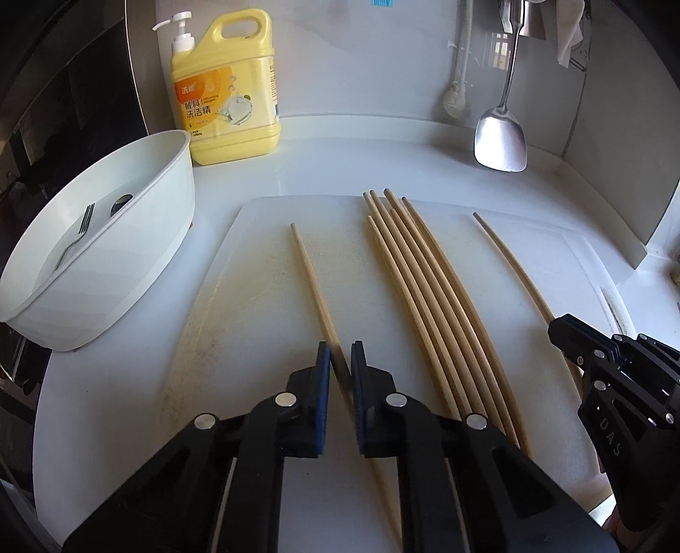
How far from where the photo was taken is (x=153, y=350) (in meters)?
0.140

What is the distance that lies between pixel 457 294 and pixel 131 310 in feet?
0.796

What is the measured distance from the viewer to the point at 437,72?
0.276 m

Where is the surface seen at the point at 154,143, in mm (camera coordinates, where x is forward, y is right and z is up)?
(236, -239, 182)

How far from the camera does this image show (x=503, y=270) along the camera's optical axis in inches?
6.68

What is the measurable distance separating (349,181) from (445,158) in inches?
6.54

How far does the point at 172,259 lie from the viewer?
0.639 feet

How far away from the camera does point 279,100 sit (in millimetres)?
319

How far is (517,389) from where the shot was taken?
0.371 feet

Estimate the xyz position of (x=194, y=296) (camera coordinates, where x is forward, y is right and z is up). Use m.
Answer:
(0.168, -0.105, -0.009)

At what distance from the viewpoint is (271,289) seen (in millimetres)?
160

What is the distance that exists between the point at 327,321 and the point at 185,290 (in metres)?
0.115

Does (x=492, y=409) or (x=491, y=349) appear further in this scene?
(x=491, y=349)

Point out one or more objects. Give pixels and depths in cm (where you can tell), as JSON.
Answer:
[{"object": "metal spatula", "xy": [502, 141], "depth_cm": 27.6}, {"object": "yellow dish-soap bottle", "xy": [230, 89], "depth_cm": 23.3}, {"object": "white cutting board", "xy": [264, 264], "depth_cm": 17.4}, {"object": "fork", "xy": [81, 234]}, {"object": "white oval tub", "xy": [106, 264]}]

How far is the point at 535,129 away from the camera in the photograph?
0.314 meters

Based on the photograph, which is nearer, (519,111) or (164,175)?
(164,175)

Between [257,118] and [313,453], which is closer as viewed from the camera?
[313,453]

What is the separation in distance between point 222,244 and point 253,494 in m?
0.183
